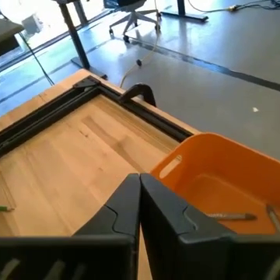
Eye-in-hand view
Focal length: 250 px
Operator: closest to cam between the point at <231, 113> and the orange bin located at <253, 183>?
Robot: The orange bin located at <253, 183>.
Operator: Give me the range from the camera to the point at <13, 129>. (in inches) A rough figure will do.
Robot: 24 inches.
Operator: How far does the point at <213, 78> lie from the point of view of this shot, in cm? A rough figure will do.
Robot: 211 centimeters.
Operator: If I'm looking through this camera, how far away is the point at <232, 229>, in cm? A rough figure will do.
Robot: 34 centimeters.
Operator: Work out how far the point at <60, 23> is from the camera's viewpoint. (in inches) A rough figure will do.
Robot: 131 inches.
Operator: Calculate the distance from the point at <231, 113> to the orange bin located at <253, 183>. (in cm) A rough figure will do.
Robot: 152 centimeters.
